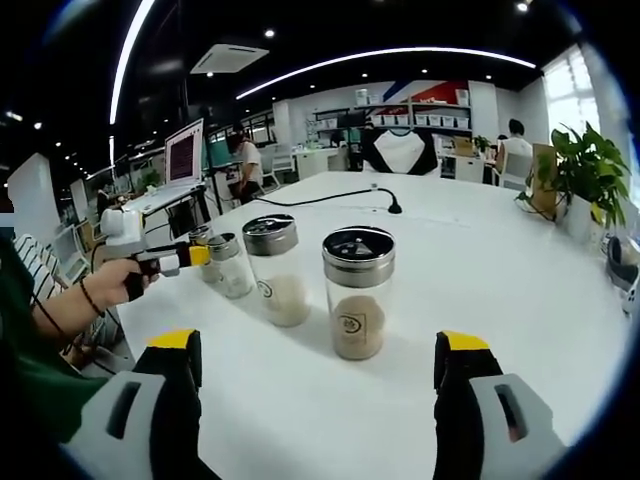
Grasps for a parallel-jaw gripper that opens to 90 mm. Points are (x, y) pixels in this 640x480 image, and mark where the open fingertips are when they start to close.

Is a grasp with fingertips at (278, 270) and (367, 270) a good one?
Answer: No

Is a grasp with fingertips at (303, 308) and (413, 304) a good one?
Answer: No

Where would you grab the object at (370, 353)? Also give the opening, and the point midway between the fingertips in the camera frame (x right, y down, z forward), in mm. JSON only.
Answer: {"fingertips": [[312, 275], [406, 274]], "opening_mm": 74, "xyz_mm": [32, 28, 160]}

